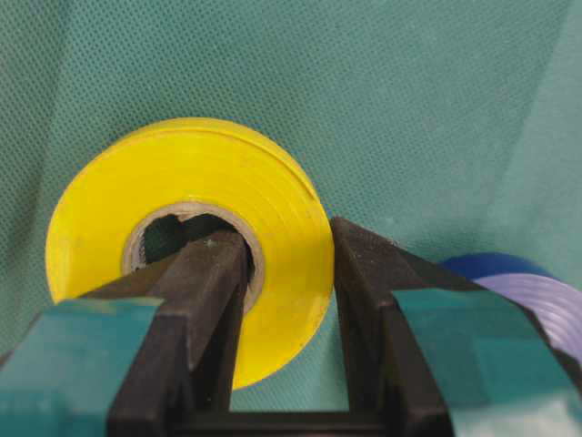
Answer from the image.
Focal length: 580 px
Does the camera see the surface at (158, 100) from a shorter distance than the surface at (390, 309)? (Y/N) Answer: N
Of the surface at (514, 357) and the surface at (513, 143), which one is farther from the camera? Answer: In terms of distance to the camera, between the surface at (513, 143) and the surface at (514, 357) the larger belongs to the surface at (513, 143).
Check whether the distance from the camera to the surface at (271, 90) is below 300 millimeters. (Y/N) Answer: Y
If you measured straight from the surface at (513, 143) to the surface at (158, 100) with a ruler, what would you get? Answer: The distance separating the surface at (513, 143) and the surface at (158, 100) is roughly 105 millimeters.
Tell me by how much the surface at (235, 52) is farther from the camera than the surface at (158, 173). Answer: The camera's distance to the surface at (235, 52) is greater than its distance to the surface at (158, 173) by 30 millimeters.
